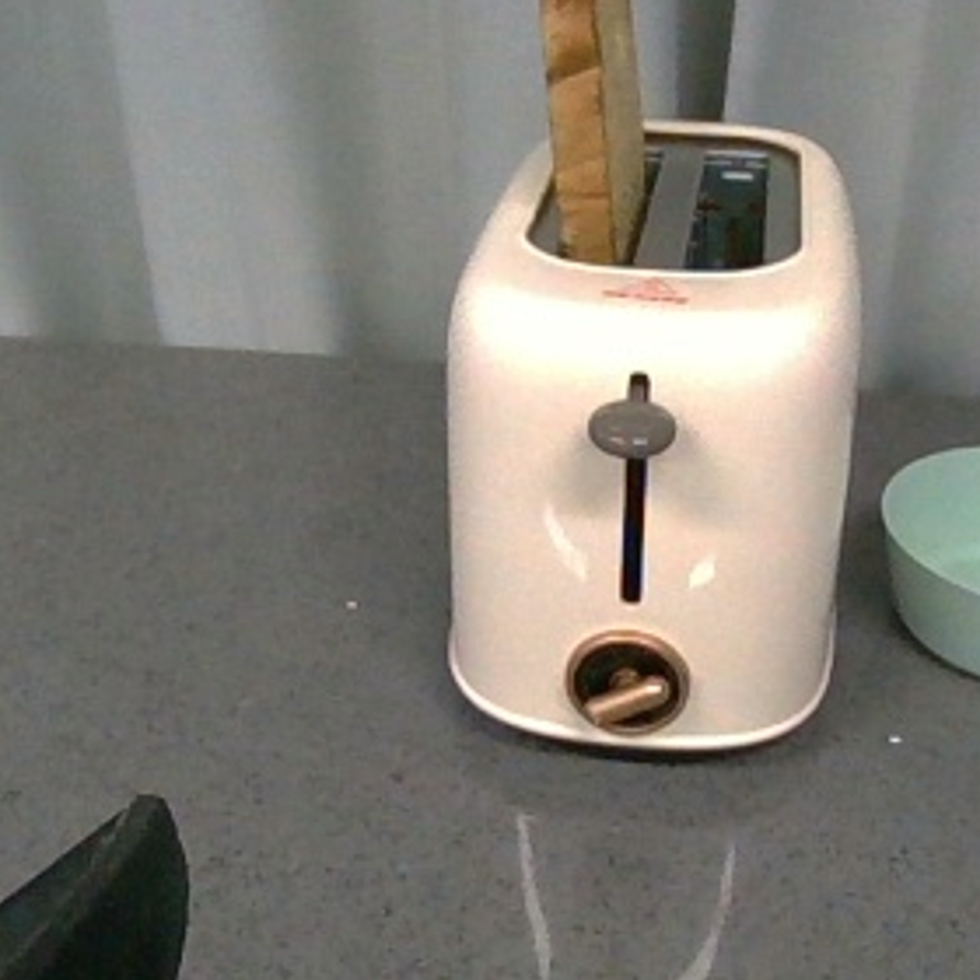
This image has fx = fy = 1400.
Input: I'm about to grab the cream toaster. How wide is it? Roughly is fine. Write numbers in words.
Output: Twelve centimetres.
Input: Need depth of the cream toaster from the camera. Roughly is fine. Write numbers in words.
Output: Thirty-nine centimetres.
